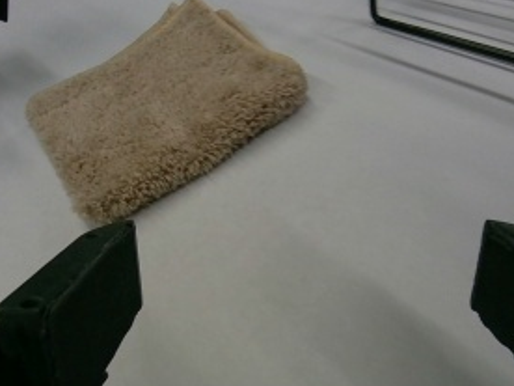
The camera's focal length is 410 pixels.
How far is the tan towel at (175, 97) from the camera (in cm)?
21.4
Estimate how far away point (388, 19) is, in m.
0.23
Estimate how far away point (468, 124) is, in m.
0.18
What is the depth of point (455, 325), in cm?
13.1
